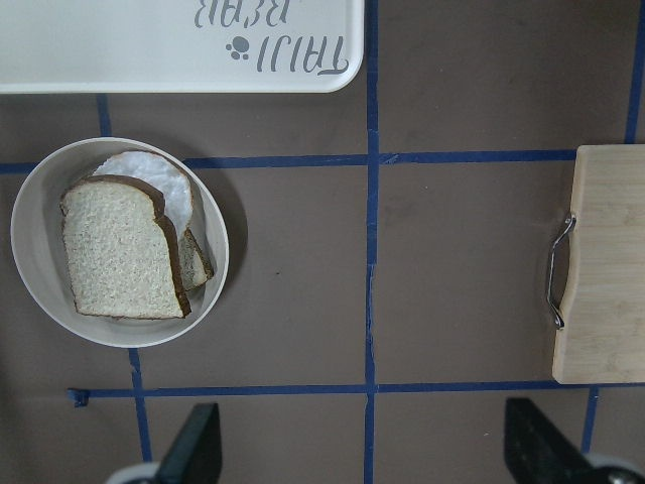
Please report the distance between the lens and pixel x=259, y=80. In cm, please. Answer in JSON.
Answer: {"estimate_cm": 41.6}
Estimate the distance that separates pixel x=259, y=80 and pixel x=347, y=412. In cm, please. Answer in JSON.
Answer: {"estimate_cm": 34.6}
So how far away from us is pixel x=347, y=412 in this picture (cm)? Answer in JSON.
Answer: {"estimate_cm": 50.0}
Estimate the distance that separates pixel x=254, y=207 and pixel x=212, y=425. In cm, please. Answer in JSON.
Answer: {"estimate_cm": 32.5}
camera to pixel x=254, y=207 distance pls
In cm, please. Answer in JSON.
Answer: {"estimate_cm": 44.8}
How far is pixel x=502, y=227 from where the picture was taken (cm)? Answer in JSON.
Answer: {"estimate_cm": 45.1}
